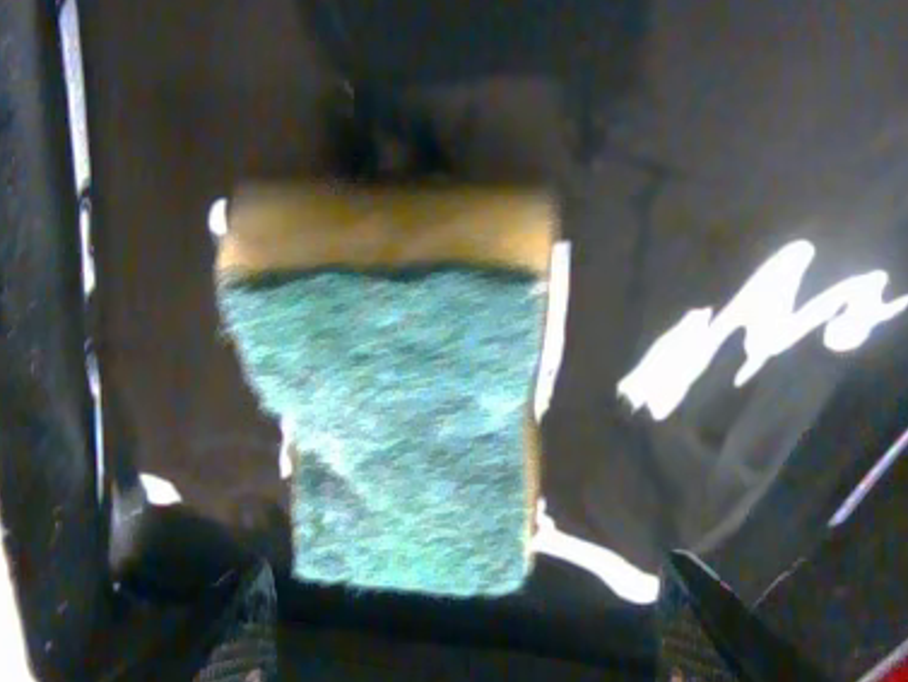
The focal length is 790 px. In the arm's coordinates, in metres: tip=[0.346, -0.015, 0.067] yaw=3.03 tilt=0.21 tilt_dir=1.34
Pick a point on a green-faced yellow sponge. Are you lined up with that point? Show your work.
Green-faced yellow sponge: pixel (410, 430)
Where the gripper would land: (477, 338)
Offset right in the picture ~ -0.013 m
Offset up in the picture ~ -0.023 m
Picture right, in the arm's axes = (cos(yaw), sin(yaw)) = (cos(3.03), sin(3.03)) = (-0.994, 0.111)
Picture up, in the arm's axes = (-sin(yaw), cos(yaw)) = (-0.111, -0.994)
Move = offset right * picture right + offset up * picture up = -0.013 * (-0.994, 0.111) + (-0.023) * (-0.111, -0.994) = (0.015, 0.021) m
Goal = tip + move = (0.346, -0.015) + (0.015, 0.021) = (0.361, 0.006) m
Distance to move = sqrt(0.015**2 + 0.021**2) = 0.026 m
Lined up (within 0.02 m)? 0.026 >= 0.02, so no
